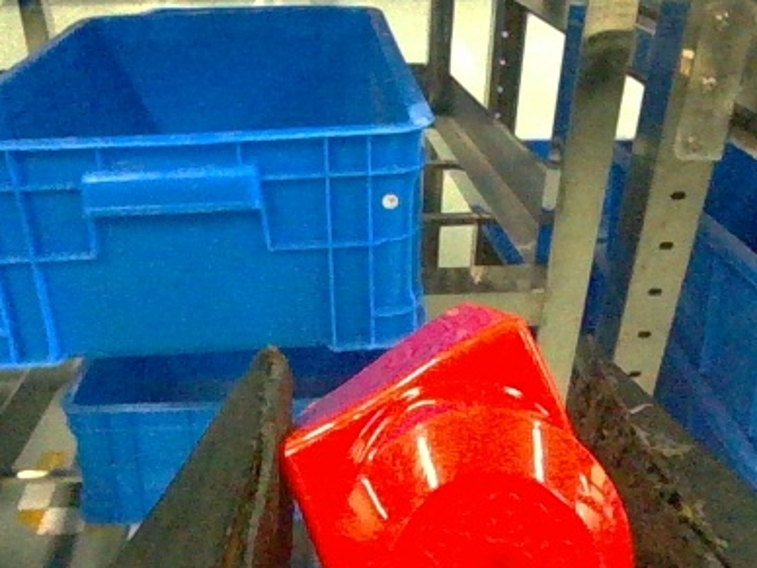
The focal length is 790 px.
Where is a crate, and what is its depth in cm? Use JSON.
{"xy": [168, 159], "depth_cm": 47.6}
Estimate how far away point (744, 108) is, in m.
0.64
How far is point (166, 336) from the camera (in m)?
0.53
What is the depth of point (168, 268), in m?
0.51
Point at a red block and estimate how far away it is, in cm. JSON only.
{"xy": [467, 526], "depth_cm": 7.0}
